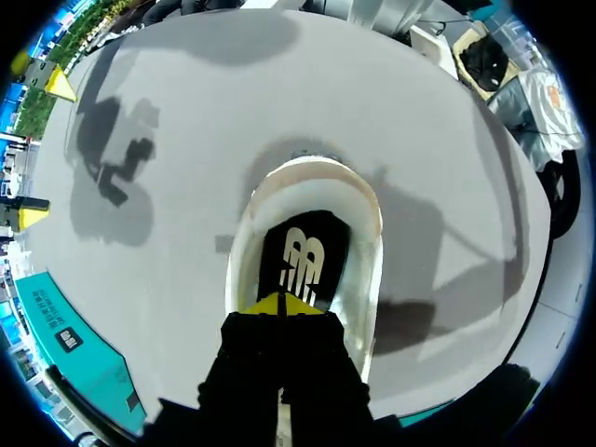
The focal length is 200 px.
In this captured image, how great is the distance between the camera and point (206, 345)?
0.18m

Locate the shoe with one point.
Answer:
(363, 214)

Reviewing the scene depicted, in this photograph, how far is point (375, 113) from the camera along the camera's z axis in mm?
167

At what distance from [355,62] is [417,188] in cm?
16.0

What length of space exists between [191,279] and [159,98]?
0.22 meters

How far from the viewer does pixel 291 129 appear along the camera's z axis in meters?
0.17

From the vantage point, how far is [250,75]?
0.540 feet

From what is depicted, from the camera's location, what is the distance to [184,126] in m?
0.17

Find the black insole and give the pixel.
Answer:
(303, 257)

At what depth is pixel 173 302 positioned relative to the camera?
0.587 feet

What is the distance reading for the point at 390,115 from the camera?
0.17 meters

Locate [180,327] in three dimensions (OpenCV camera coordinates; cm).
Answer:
(-13.0, 12.3, 18.1)

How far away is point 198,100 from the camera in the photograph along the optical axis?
16.6cm

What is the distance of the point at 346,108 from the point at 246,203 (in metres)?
0.14

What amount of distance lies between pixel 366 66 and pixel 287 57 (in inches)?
3.62

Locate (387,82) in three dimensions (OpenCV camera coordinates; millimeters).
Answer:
(111, -162, 164)

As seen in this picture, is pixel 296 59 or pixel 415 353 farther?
pixel 415 353
